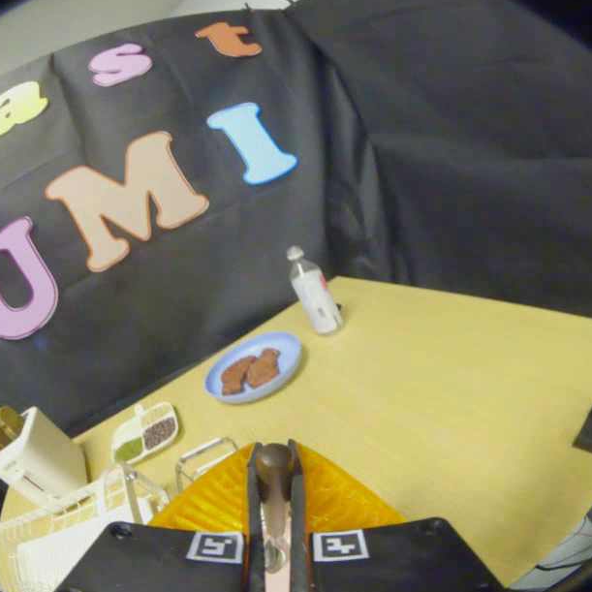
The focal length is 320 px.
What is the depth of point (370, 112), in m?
0.824
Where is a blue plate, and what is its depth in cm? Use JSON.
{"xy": [277, 339], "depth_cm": 67.4}
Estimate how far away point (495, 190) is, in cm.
66.4
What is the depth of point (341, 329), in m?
0.621
